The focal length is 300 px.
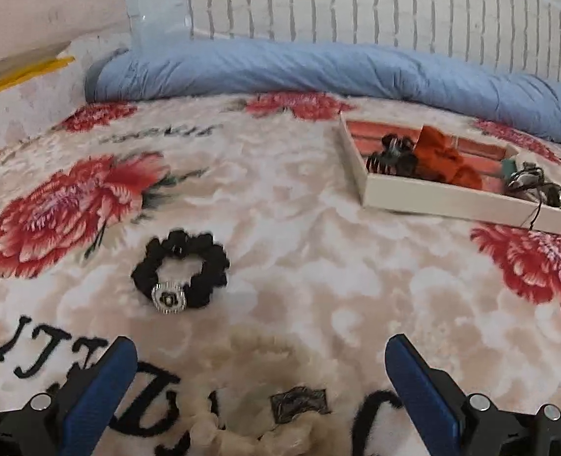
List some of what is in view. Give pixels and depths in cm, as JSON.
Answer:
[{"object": "cream scrunchie", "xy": [259, 438], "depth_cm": 10.2}, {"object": "orange scrunchie", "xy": [446, 152], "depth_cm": 31.4}, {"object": "black scrunchie", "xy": [181, 269], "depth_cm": 21.6}, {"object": "rolled blue quilt", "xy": [333, 69], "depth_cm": 71.8}, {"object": "white jewelry box", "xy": [455, 195], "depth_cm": 26.0}]

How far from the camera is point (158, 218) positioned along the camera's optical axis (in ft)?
0.875

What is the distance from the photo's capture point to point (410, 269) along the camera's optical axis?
0.218 m

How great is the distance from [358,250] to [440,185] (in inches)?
4.36

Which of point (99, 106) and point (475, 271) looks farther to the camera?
point (99, 106)

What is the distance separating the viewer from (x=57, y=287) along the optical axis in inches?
7.72

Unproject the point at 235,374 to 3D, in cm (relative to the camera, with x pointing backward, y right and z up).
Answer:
(-12.3, -2.0, -6.5)

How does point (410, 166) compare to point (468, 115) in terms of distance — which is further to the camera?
point (468, 115)

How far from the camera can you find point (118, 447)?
10.7cm

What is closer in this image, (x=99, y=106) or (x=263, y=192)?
(x=263, y=192)

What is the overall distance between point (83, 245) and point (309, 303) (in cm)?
20.8

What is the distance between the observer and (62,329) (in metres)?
0.164

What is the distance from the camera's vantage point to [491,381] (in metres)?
0.136

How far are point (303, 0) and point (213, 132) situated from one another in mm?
889

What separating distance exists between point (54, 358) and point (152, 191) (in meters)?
0.208

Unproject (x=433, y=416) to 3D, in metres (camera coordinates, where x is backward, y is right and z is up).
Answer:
(-0.067, 0.045, -0.052)

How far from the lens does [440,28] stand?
0.916 m

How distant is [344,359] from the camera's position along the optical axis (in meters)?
0.158
